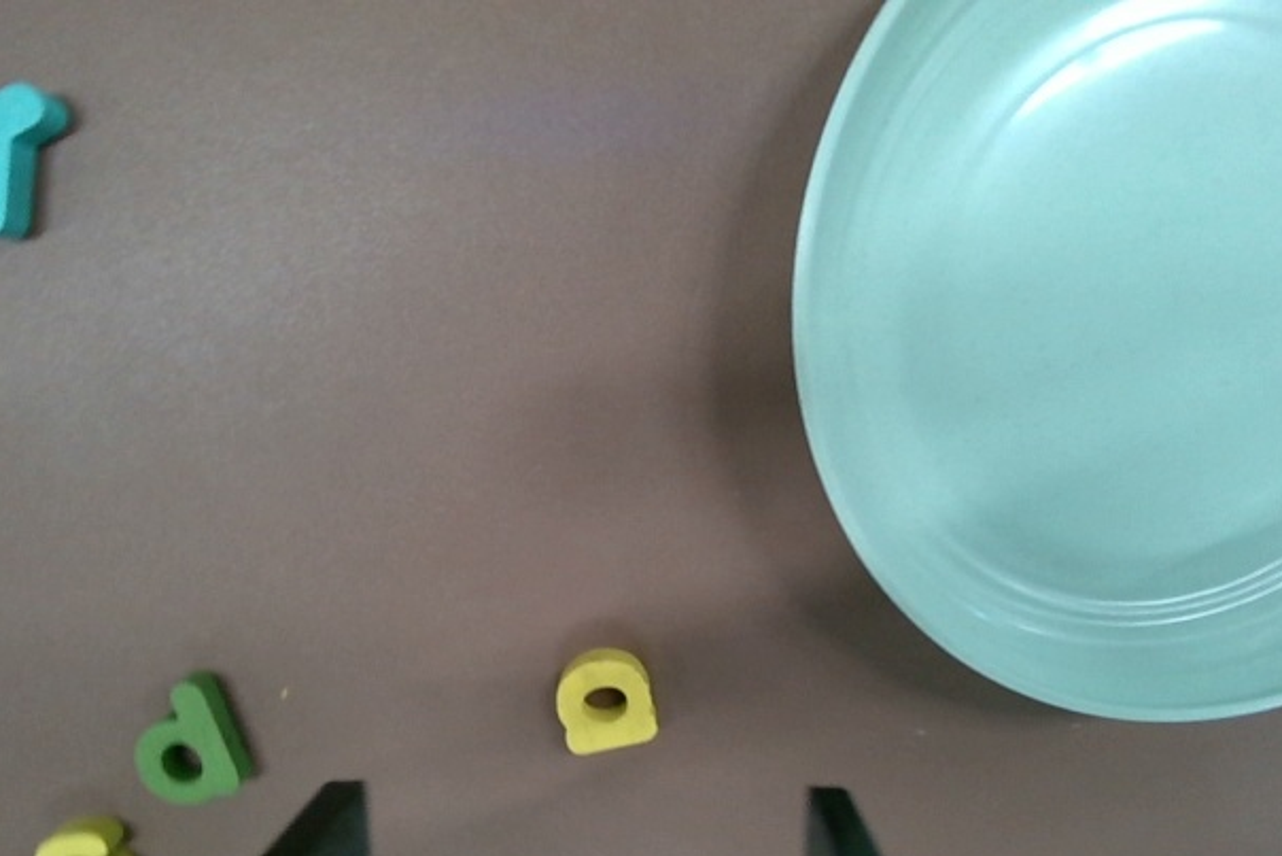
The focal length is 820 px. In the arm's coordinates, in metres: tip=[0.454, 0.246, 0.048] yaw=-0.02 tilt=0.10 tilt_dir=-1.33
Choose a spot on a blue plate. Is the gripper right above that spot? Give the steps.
Blue plate: at (1060, 270)
Going straight down, the gripper lands at: (599, 700)
Offset right in the picture ≈ 0.112 m
Offset up in the picture ≈ 0.106 m
Picture right, in the arm's axes = (cos(yaw), sin(yaw)) = (cos(-0.02), sin(-0.02)) = (1.000, -0.020)
Picture up, in the arm's axes = (-sin(yaw), cos(yaw)) = (0.020, 1.000)
Move = offset right × picture right + offset up × picture up = 0.112 × (1.000, -0.020) + 0.106 × (0.020, 1.000) = (0.114, 0.104) m
New position = tip + move = (0.454, 0.246) + (0.114, 0.104) = (0.568, 0.350) m
Distance to move = √(0.114² + 0.104²) = 0.154 m
Lined up (within 0.02 m)? 0.154 ≥ 0.02, so no
